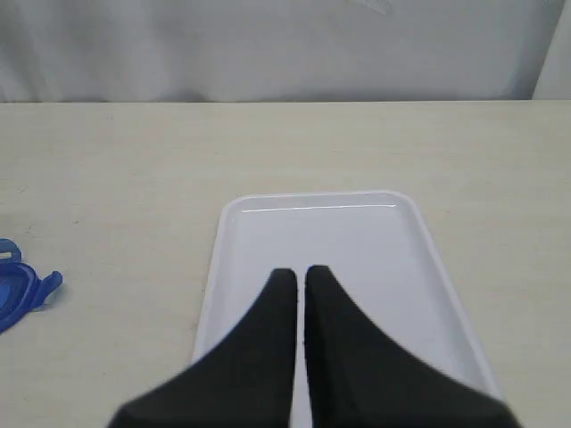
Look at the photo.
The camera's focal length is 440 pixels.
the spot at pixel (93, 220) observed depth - 17.6 inches
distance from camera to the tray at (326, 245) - 15.8 inches
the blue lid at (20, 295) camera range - 14.0 inches
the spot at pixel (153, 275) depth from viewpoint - 15.0 inches
